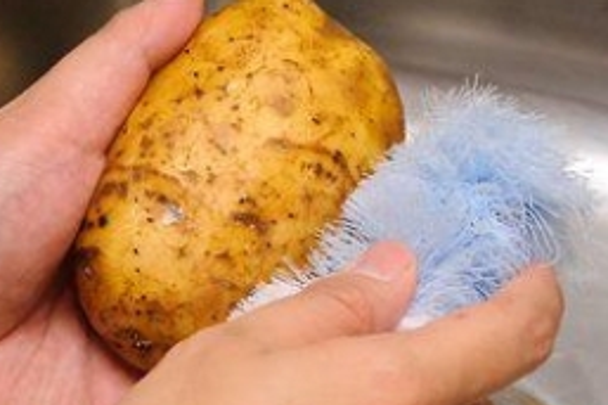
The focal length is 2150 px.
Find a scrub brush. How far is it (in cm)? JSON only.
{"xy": [457, 204], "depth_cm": 60.6}
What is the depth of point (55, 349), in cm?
70.3
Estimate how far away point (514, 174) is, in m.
0.613
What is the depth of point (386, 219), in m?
0.606
